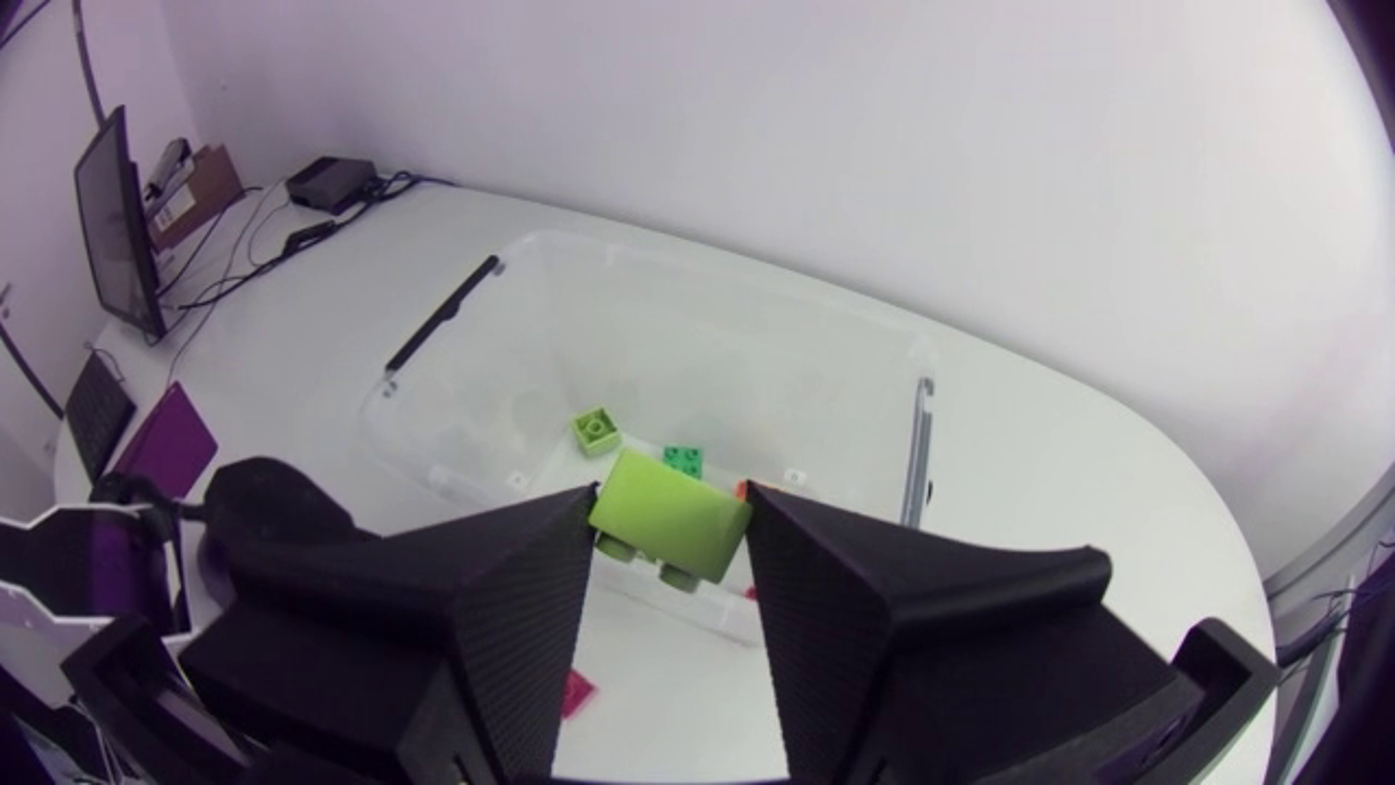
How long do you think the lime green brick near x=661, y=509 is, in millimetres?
30
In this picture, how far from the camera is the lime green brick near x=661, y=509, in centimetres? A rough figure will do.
10
